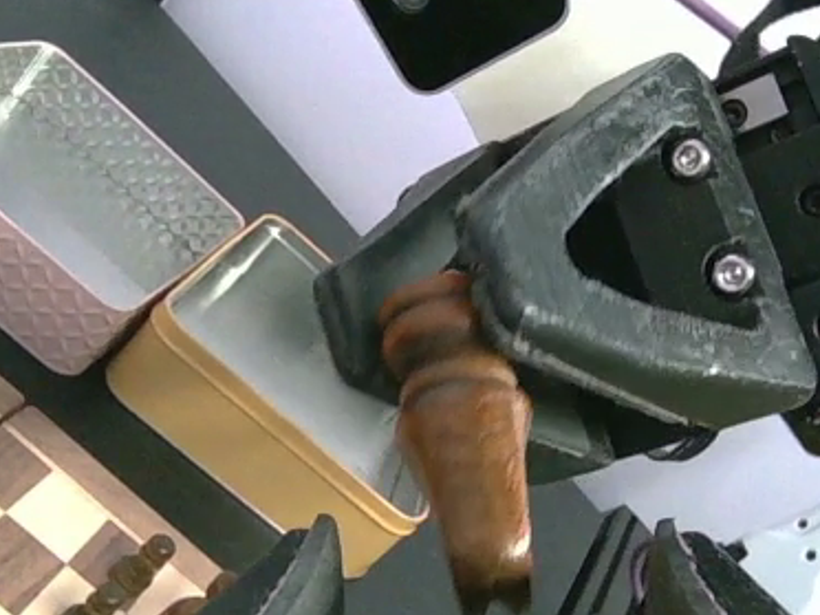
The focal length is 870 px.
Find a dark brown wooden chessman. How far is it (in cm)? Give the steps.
Location: (468, 413)
Opposite edges: (415, 467), (529, 424)
Size in the image = sqrt((529 - 415)^2 + (467 - 424)^2) = 122 px
Actual size: about 1.3 cm
Distance from the camera = focal length * actual size / size in the image = 870 * 1.3 / 122 = 9.3 cm
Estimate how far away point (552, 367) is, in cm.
10.6
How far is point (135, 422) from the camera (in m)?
0.441
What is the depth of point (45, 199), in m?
0.513
